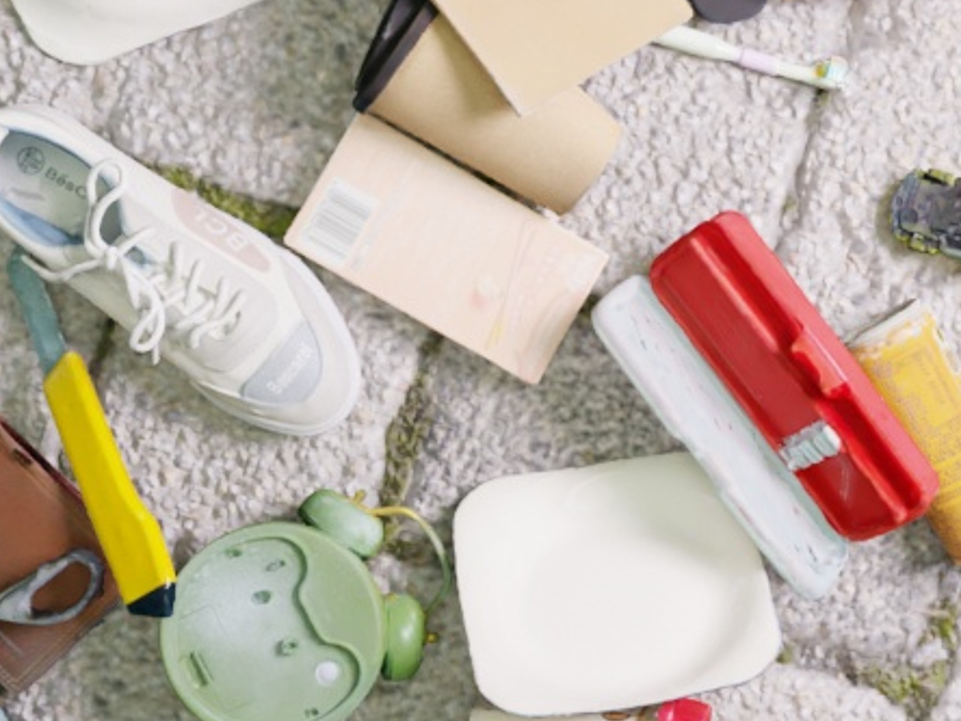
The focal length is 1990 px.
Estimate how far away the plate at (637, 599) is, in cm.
107.0
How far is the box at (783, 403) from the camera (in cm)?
107.6
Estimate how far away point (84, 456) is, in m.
1.033
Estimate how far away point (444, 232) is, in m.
1.072
